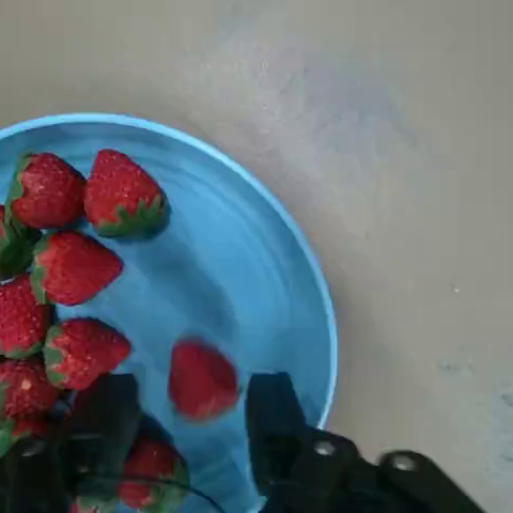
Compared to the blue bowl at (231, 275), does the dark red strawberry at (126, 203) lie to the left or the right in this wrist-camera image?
left
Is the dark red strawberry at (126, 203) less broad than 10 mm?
no
